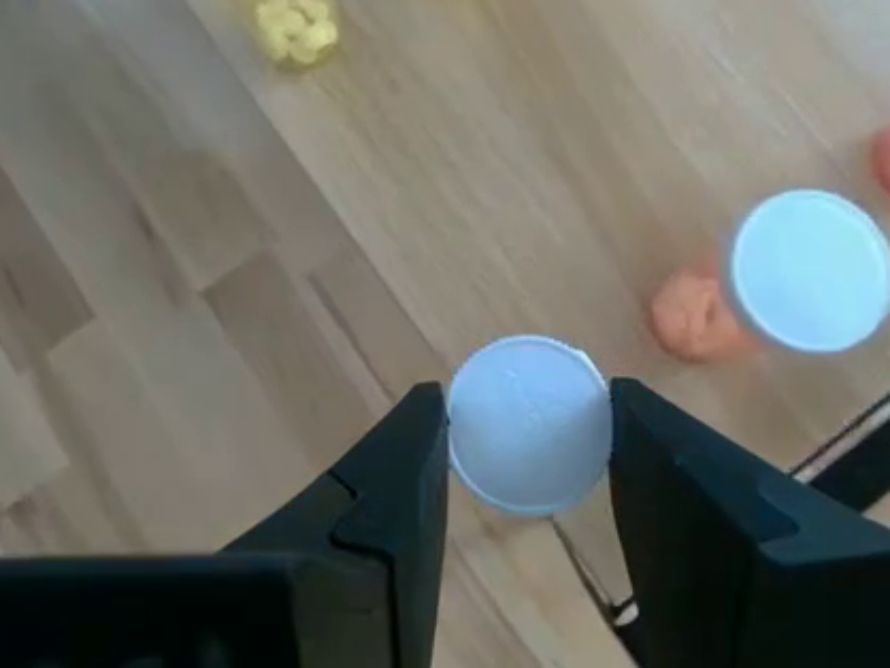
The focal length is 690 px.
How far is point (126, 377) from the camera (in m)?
0.311
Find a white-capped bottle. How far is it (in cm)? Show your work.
Location: (529, 422)
Opposite edges: (530, 335), (530, 515)
Apparent span = 515 - 335 = 180 px
Real span ≈ 2.6 cm
Depth = focal length · real span / apparent span = 690 · 2.6 / 180 = 10.0 cm
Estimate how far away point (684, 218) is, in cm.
17.4
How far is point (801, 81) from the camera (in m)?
0.179
